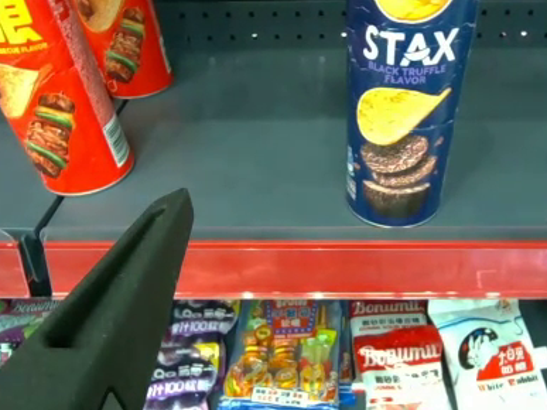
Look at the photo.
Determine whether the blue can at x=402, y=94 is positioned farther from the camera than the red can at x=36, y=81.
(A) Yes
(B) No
(B) No
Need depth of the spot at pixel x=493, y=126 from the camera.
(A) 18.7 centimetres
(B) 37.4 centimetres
(B) 37.4 centimetres
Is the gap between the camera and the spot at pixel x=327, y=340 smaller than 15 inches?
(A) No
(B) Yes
(A) No
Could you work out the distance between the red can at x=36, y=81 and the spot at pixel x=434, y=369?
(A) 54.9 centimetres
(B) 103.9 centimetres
(A) 54.9 centimetres
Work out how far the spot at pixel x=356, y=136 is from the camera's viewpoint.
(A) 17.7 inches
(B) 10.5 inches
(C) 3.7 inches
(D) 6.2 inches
(B) 10.5 inches
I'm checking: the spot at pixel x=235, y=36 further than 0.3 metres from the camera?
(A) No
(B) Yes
(B) Yes
